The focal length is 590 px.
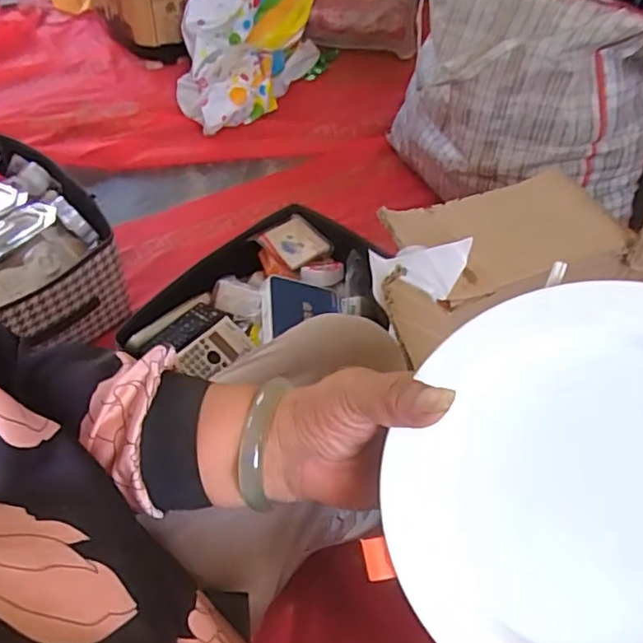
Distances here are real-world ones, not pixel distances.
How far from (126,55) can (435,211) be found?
1396 mm

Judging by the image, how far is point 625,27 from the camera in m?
0.902

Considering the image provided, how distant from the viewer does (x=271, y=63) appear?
1.453 metres

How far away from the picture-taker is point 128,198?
4.334 ft

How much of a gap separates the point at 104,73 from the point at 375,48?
0.789m

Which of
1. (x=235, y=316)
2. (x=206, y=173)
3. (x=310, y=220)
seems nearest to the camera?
(x=235, y=316)

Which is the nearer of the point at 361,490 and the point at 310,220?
the point at 361,490

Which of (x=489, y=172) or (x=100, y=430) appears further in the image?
(x=489, y=172)

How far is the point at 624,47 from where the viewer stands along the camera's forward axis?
0.992 meters

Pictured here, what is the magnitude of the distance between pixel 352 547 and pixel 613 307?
2.163ft

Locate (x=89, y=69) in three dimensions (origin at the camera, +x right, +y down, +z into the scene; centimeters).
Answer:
(-69.3, -74.4, 170.6)

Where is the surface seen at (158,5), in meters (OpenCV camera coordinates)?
(-0.460, -0.877, 1.622)

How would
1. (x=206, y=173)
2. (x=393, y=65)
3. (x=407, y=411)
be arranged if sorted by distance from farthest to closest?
(x=393, y=65), (x=206, y=173), (x=407, y=411)

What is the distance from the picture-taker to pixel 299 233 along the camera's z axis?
100.4 cm

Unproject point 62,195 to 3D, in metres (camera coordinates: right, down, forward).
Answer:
(-0.478, -0.229, 1.045)

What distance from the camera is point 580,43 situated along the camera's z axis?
0.923 meters

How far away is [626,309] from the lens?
0.260 m

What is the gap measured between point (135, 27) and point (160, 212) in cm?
74.6

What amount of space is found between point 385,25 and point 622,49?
843 millimetres

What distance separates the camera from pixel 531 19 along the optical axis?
0.967m

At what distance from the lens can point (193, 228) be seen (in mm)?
1250

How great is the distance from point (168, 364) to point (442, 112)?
0.964m
